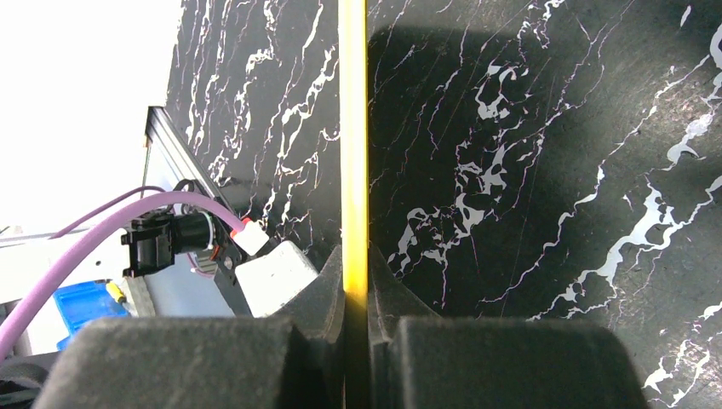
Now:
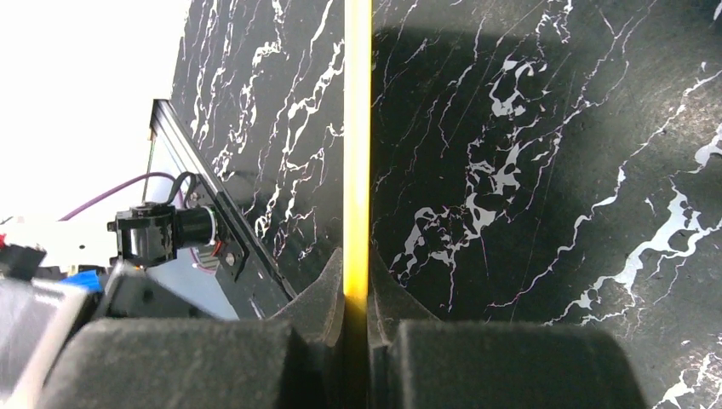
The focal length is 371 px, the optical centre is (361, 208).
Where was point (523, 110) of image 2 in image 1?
[507, 113]
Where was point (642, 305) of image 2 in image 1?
[623, 296]
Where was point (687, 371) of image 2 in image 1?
[666, 357]
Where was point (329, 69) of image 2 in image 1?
[321, 75]
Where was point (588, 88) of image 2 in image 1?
[568, 91]
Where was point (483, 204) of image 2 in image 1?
[472, 204]
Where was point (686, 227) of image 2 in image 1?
[661, 221]
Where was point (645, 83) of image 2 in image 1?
[620, 85]
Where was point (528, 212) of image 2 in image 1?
[514, 210]
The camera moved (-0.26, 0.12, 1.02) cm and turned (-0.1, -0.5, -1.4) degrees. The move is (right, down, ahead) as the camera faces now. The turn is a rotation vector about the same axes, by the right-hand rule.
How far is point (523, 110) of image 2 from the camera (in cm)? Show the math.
Match in image 1: (507, 113)
Lens distortion: small
Corrected for the turn = (507, 113) rotated by (0.1, 0.5, 1.4) degrees = (513, 116)
Shift in x = 513 - 523 = -10 px
Pixels from centre = 513 - 361 = 152 px
Depth = (focal length × move right - pixels from centre × move ahead) / shift = (371 × (-0.26) - 152 × 1.02) / (-10) = (-96.46 - 155.04) / (-10) = -251.5 / (-10) = 25.1 cm
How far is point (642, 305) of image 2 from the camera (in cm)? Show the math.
Match in image 1: (623, 296)
Lens distortion: small
Corrected for the turn = (623, 296) rotated by (0.1, 0.5, 1.4) degrees = (626, 302)
Shift in x = 626 - 642 = -16 px
Pixels from centre = 626 - 361 = 265 px
Depth = (focal length × move right - pixels from centre × move ahead) / shift = (371 × (-0.26) - 265 × 1.02) / (-16) = (-96.46 - 270.3) / (-16) = -366.76 / (-16) = 22.9 cm
